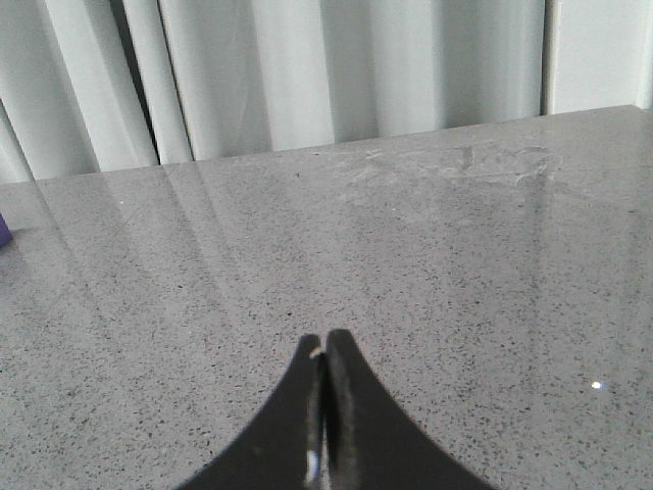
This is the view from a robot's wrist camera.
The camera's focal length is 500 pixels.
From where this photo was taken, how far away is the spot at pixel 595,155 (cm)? ~58 cm.
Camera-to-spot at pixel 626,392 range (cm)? ~30 cm.
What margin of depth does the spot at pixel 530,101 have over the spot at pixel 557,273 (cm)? ~32 cm.
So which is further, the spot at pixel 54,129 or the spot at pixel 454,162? The spot at pixel 54,129.
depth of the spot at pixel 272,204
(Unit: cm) ~61 cm.
